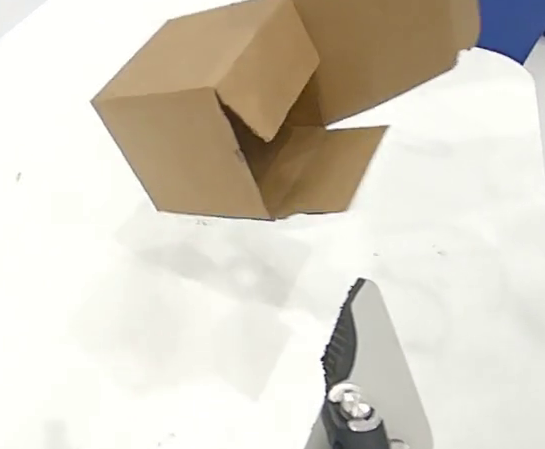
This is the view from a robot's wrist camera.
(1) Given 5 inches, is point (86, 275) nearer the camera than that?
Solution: no
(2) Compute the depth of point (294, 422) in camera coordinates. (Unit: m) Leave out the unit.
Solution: 0.297
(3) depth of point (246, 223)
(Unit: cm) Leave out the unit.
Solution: 40.4
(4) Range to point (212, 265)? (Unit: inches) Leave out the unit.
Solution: 14.5
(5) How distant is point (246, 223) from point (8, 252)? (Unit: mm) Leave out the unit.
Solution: 191
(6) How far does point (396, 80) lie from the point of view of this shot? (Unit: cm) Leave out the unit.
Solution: 31.0
